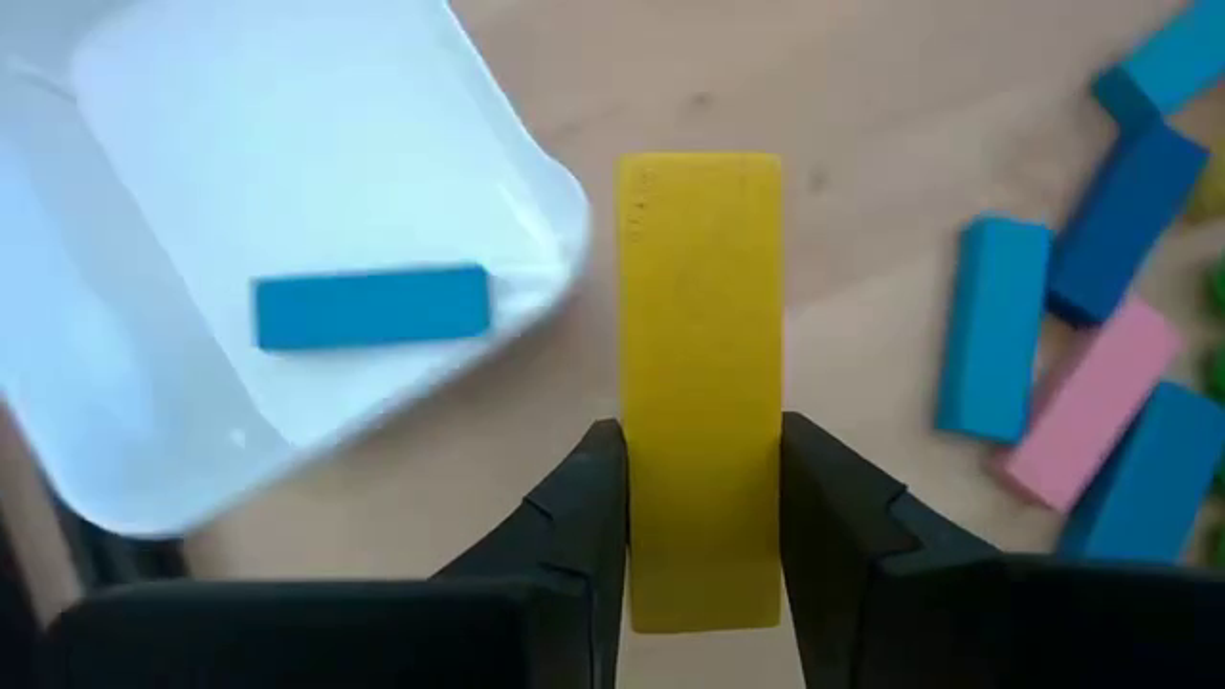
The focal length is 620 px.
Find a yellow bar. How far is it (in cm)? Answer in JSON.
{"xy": [699, 203], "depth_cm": 9.2}
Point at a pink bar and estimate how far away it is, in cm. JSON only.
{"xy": [1095, 393], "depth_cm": 21.0}
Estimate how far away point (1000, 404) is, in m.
0.209
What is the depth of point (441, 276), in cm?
20.2
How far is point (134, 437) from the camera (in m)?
0.171
